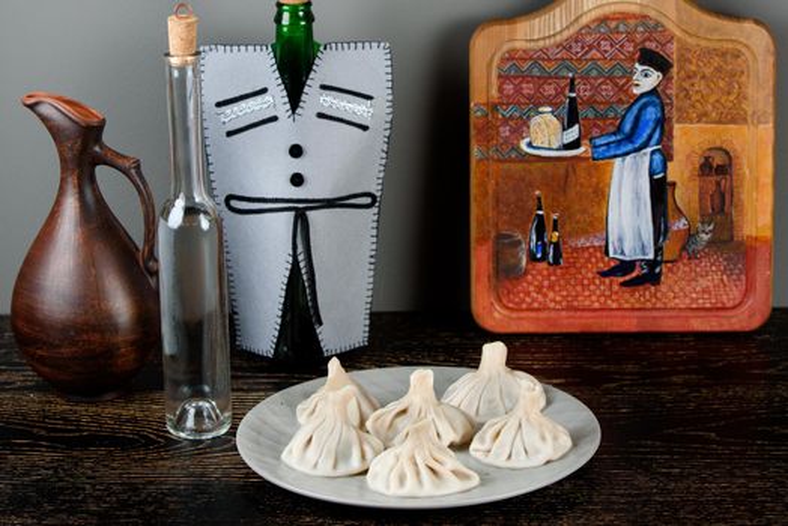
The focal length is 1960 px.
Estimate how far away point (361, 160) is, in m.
1.700
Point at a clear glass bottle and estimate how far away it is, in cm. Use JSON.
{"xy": [191, 272], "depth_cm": 153.7}
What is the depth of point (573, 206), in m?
1.781
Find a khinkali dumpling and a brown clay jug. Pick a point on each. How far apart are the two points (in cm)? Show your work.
Khinkali dumpling: at (420, 466), depth: about 140.1 cm
Brown clay jug: at (86, 266), depth: about 158.2 cm
Gap in the image plane: about 30.2 cm
Depth gap = 158.2 - 140.1 = 18.1 cm
Straight-line distance = sqrt(gap in the image plane^2 + depth gap^2) = sqrt(30.2^2 + 18.1^2) = 35.2 cm
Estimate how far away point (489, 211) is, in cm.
177.9
